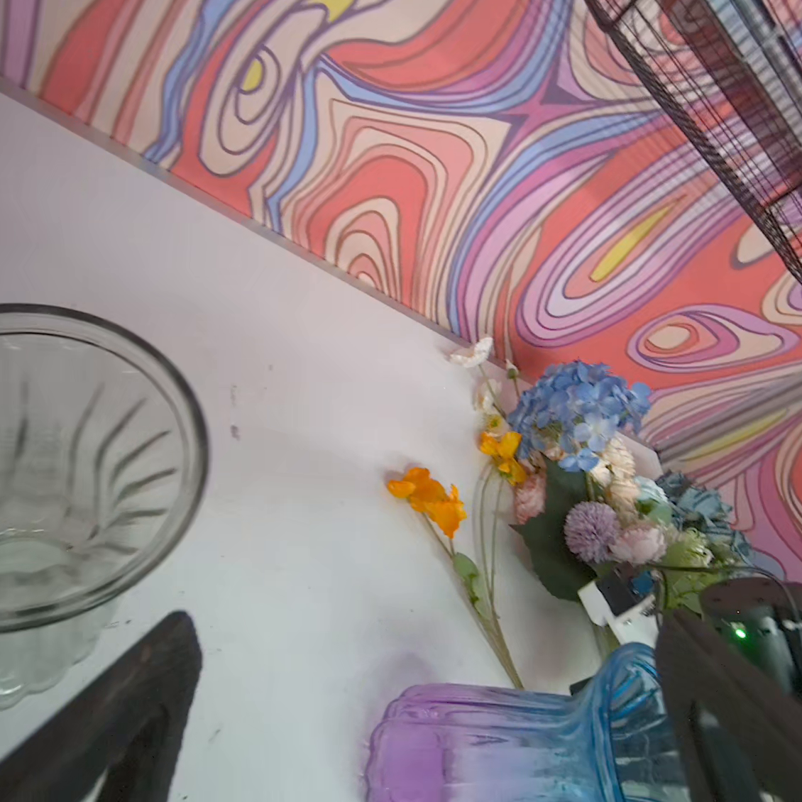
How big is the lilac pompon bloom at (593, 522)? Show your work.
Actual size ≈ 6.2 cm
Edges: (577, 557), (602, 503)
Size in the image = √((602 - 577)² + (557 - 503)²) = 60 px
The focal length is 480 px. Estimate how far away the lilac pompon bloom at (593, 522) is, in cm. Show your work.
Distance from the camera = focal length · actual size / size in the image = 480 · 6.2 / 60 = 49.6 cm
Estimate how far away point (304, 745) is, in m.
0.336
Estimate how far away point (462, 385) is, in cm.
66.2
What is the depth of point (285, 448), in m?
0.442
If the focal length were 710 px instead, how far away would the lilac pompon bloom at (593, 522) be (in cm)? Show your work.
Distance from the camera = focal length · actual size / size in the image = 710 · 6.2 / 60 = 73.4 cm
